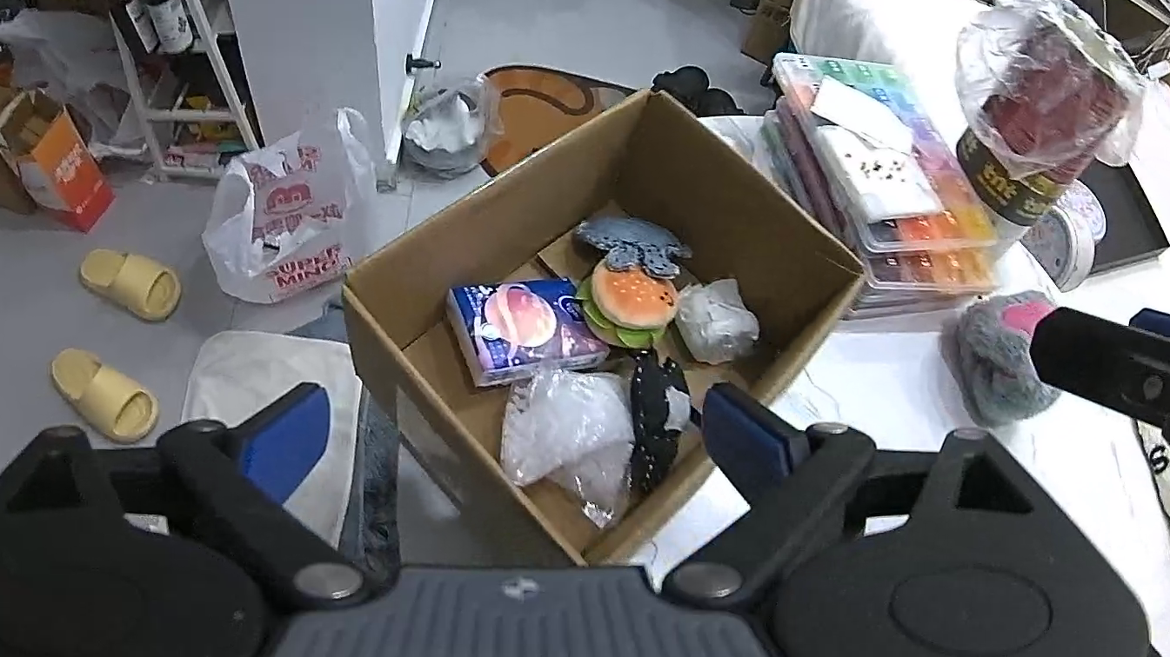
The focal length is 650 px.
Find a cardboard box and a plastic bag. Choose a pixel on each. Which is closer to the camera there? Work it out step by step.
Cardboard box: pixel (648, 161), depth ≈ 37.3 cm
Plastic bag: pixel (290, 211), depth ≈ 98.5 cm
Comparison: 37.3 < 98.5
Closer: cardboard box
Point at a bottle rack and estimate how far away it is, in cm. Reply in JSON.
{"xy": [170, 113], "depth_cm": 111.0}
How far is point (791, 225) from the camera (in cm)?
31.5
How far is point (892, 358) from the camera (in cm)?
37.6
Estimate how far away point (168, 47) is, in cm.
93.0
